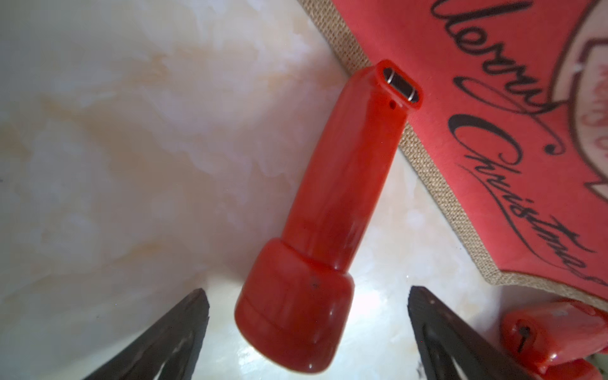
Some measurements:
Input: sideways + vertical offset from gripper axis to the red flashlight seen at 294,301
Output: Left by 0.5 centimetres; up by 1.6 centimetres.
